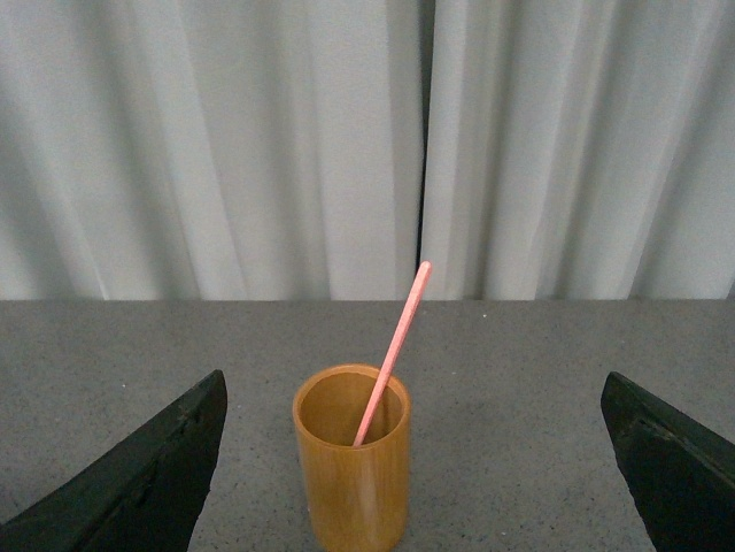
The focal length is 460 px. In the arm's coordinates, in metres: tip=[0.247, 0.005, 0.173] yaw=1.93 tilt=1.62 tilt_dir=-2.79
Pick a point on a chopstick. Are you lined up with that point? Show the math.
Chopstick: pixel (393, 349)
Where the gripper would land, going straight down: below the picture
Error right in the picture ≈ 0.006 m
Error up in the picture ≈ 0.187 m
Picture right, in the arm's axes = (cos(yaw), sin(yaw)) = (cos(1.93), sin(1.93)) = (-0.352, 0.936)
Picture up, in the arm's axes = (-sin(yaw), cos(yaw)) = (-0.936, -0.352)
Move = error right · picture right + error up · picture up = 0.006 · (-0.352, 0.936) + 0.187 · (-0.936, -0.352) = (-0.177, -0.060) m
Goal = tip + move = (0.247, 0.005) + (-0.177, -0.060) = (0.070, -0.055) m
Length of the move = √((-0.177)² + (-0.060)²) = 0.187 m
Lined up (within 0.02 m)? 0.187 ≥ 0.02, so no
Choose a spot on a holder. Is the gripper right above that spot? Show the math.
Holder: pixel (353, 459)
Where the gripper would land, going straight down: below the picture
Error right in the picture ≈ -0.021 m
Error up in the picture ≈ 0.122 m
Picture right, in the arm's axes = (cos(yaw), sin(yaw)) = (cos(1.93), sin(1.93)) = (-0.352, 0.936)
Picture up, in the arm's axes = (-sin(yaw), cos(yaw)) = (-0.936, -0.352)
Move = error right · picture right + error up · picture up = -0.021 · (-0.352, 0.936) + 0.122 · (-0.936, -0.352) = (-0.107, -0.063) m
Goal = tip + move = (0.247, 0.005) + (-0.107, -0.063) = (0.140, -0.058) m
Length of the move = √((-0.107)² + (-0.063)²) = 0.124 m
Lined up (within 0.02 m)? 0.124 ≥ 0.02, so no
